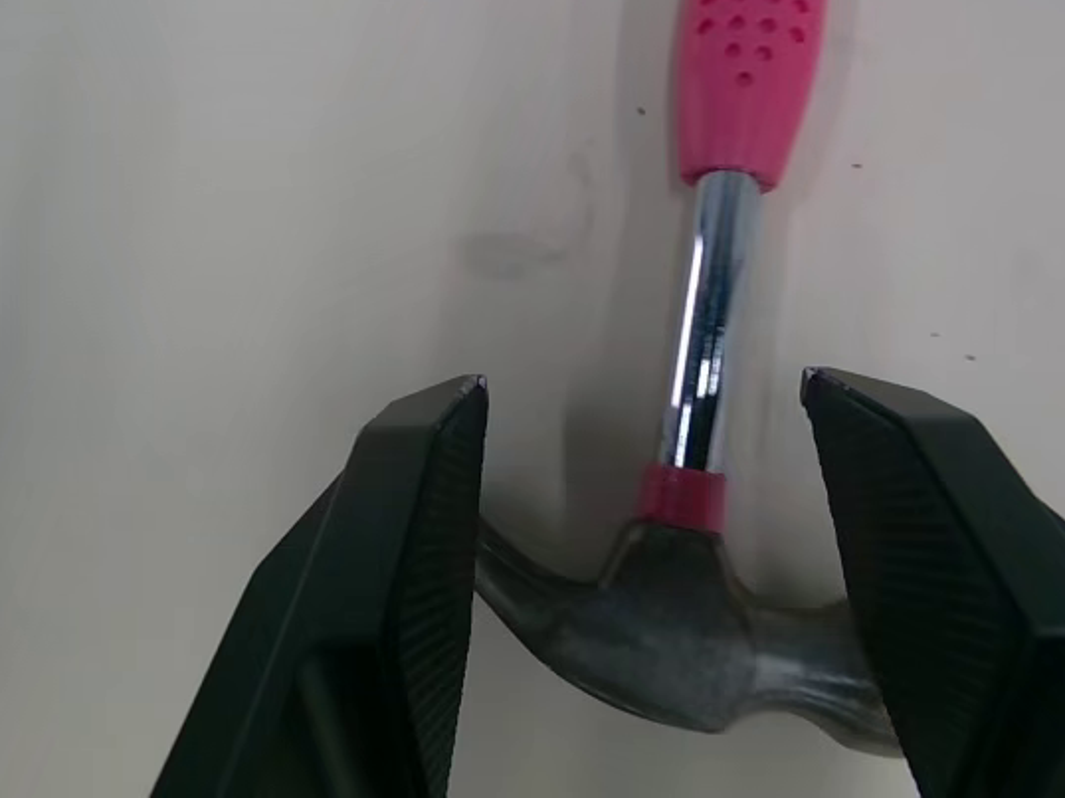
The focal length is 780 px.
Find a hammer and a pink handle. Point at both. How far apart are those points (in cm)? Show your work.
Hammer: at (666, 638), depth: about 9.1 cm
Pink handle: at (753, 10), depth: about 11.8 cm
Gap in the image plane: about 8.7 cm
Depth gap = 11.8 - 9.1 = 2.7 cm
Distance = sqrt(gap in the image plane^2 + depth gap^2) = sqrt(8.7^2 + 2.7^2) = 9.1 cm
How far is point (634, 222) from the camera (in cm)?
12.2
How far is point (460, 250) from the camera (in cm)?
12.3
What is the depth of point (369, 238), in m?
0.12
